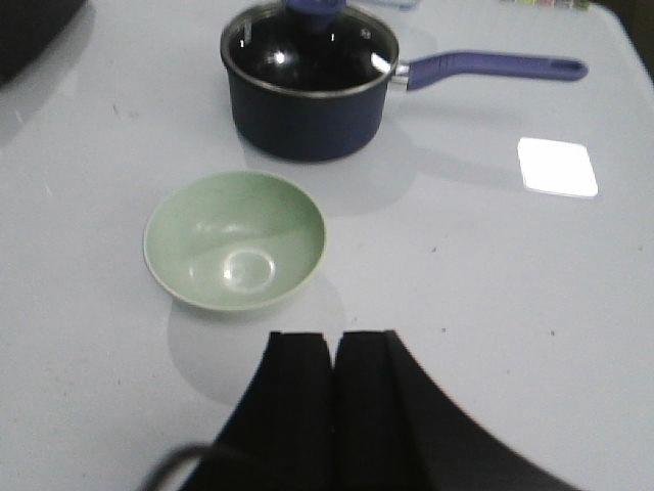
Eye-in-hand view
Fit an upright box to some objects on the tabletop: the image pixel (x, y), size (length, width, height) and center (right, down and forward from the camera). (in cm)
- green bowl: [238, 240]; [13.4, 10.0, 4.6]; [-7.2, -0.5, 41.3] cm

